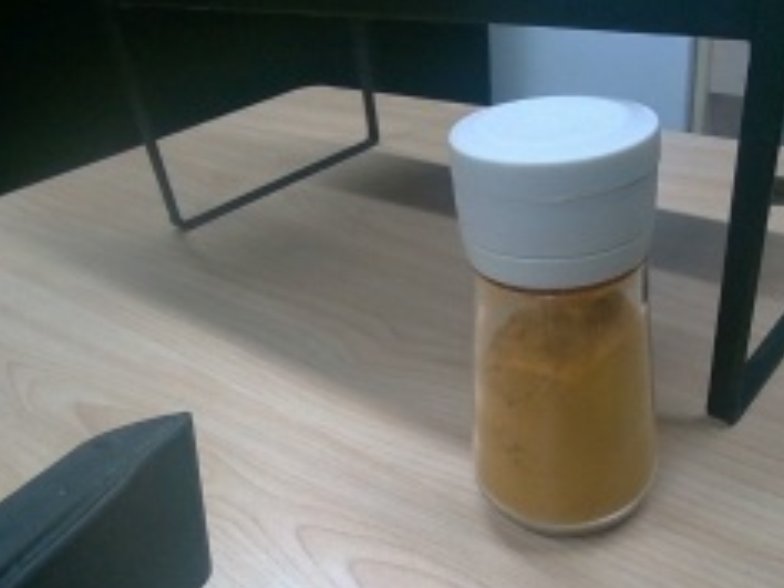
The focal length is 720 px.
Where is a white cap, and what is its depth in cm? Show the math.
Pixel: (553, 157)
Edges: (456, 192), (656, 192)
Size in pixels = 656 - 456 = 200 px
Real size ~ 5.8 cm
Depth = focal length * real size / size in pixels = 720 * 5.8 / 200 = 20.9 cm
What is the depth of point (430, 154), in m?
0.66
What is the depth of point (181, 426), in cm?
8.5
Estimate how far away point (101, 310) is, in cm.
46.2
